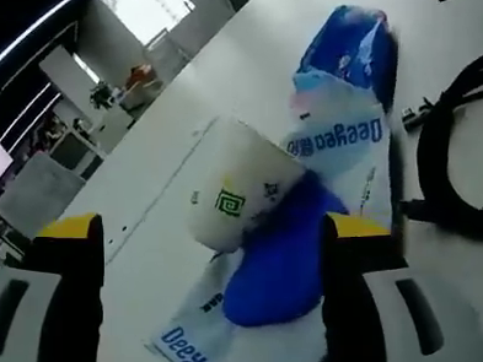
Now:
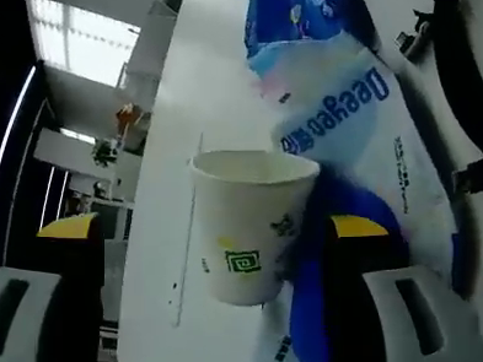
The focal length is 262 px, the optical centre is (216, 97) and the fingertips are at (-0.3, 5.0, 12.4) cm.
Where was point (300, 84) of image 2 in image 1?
[322, 109]
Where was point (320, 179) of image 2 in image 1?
[304, 179]
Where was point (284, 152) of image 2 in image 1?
[287, 151]
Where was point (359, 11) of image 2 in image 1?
[389, 81]
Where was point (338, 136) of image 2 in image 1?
[332, 155]
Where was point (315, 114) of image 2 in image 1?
[324, 133]
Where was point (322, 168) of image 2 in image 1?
[309, 173]
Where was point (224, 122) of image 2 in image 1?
[241, 115]
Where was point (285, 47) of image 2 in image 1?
[327, 79]
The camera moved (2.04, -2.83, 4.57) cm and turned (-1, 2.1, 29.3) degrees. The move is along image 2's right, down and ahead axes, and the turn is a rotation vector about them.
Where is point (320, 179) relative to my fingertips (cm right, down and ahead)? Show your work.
In image 1: (304, 179)
Lens distortion: too large to triangulate
Depth by eye ~ 14.0 cm
Right of the camera ~ 6.1 cm
Down from the camera ~ 4.8 cm
Offset = (right, down, depth) - fingertips = (6.1, 4.8, 14.0) - (-0.3, 5.0, 12.4) = (6.4, -0.2, 1.6) cm
Is that point where the fingertips would close? no
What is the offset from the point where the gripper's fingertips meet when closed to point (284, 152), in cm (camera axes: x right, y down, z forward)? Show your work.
In image 1: (287, 151)
Lens distortion: small
With the camera's turn undone = (287, 151) rotated by (1, -2.1, -29.3) degrees = (293, 107)
Disparity in y = 107 - 152 = -45 px
Pixels from centre = 107 - 97 = 10 px
Depth = (focal length * move down - pixels from centre * move ahead) / disparity = (262 * (-2.83) - 10 * 4.57) / (-45) = (-741.46 - 45.7) / (-45) = -787.16 / (-45) = 17.5 cm
Right of the camera ~ 4.7 cm
Down from the camera ~ 3.8 cm
Offset = (right, down, depth) - fingertips = (4.7, 3.8, 17.5) - (-0.3, 5.0, 12.4) = (5.0, -1.2, 5.1) cm
Is that point where the fingertips would close? no
